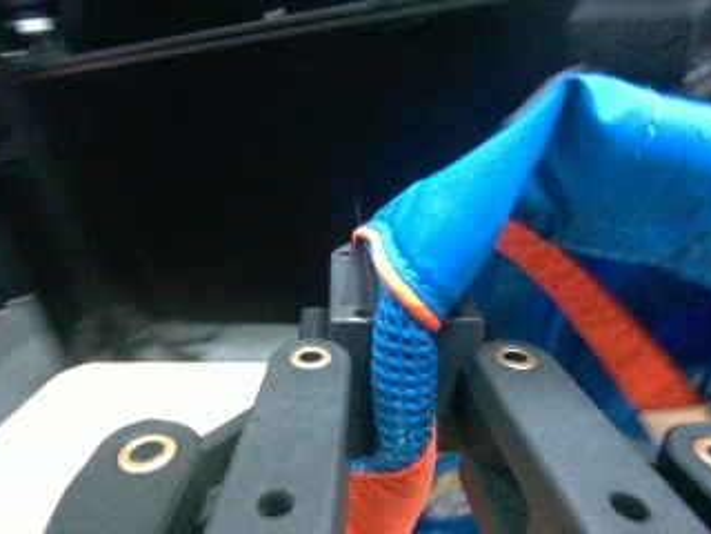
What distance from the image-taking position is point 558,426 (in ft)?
0.206

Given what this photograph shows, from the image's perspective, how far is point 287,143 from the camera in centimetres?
98.0

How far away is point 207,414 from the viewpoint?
0.496 m

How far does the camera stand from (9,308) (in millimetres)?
2343

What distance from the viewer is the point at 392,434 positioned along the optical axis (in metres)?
0.081

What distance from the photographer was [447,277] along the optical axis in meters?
0.080

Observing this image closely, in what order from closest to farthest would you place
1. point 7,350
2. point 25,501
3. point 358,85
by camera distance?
point 25,501 < point 358,85 < point 7,350

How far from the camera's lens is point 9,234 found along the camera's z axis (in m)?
1.219

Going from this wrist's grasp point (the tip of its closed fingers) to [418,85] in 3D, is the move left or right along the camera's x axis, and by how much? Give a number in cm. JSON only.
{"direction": "right", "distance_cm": 10.5}

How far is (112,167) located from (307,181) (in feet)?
1.586

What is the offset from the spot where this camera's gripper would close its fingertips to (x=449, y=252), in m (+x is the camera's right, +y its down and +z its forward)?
(0.009, -0.010, -0.034)

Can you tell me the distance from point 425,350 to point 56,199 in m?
1.258

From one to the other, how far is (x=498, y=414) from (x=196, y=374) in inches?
21.61

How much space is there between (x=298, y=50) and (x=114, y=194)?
1.953 feet

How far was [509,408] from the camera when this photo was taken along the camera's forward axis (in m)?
0.067

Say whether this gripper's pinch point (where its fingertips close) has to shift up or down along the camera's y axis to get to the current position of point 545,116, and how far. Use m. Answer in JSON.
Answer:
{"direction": "up", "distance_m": 0.033}

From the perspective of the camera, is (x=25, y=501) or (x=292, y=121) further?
(x=292, y=121)

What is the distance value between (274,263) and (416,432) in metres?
1.071

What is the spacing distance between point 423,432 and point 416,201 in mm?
39

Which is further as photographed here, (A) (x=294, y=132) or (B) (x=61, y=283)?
(B) (x=61, y=283)

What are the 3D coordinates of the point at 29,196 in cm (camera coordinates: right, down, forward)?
(-78.5, -16.9, 113.3)

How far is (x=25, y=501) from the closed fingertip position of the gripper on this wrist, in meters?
0.476

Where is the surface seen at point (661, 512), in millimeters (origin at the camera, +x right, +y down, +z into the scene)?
(31, 25, 50)

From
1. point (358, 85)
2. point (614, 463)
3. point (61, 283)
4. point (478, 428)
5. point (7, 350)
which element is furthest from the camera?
point (7, 350)

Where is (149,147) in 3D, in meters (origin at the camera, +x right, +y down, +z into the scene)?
(-0.461, -0.266, 1.064)

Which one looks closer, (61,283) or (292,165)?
(292,165)

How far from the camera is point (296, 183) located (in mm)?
1019
